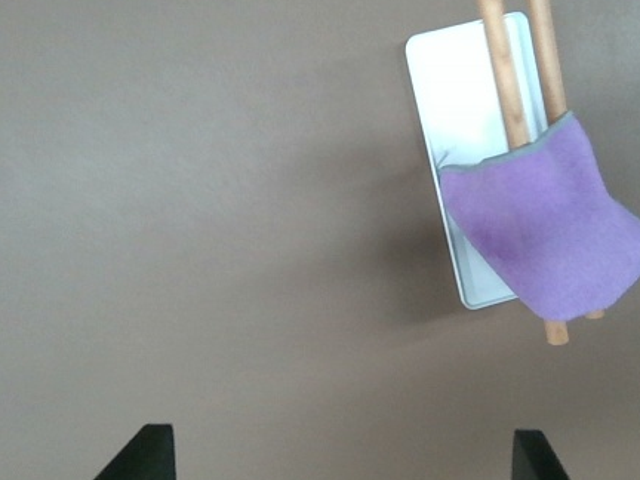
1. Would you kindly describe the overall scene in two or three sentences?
A pale rectangular tray lies on a plain surface, with two wooden rods extending over it and a purple cloth draped across them. The items are gathered towards the upper right, while the remainder of the surface is largely empty. Two dark gripper fingers are visible at the bottom edge.
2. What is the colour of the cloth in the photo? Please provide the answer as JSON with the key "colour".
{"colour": "purple"}
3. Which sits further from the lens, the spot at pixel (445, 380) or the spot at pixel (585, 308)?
The spot at pixel (445, 380), I'd say.
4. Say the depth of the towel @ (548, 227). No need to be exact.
Its depth is about 365 millimeters.
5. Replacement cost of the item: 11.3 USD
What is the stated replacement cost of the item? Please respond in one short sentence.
The stated replacement cost is 11.3 USD.
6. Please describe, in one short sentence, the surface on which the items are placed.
The items are on a plain, greyish-brown surface.
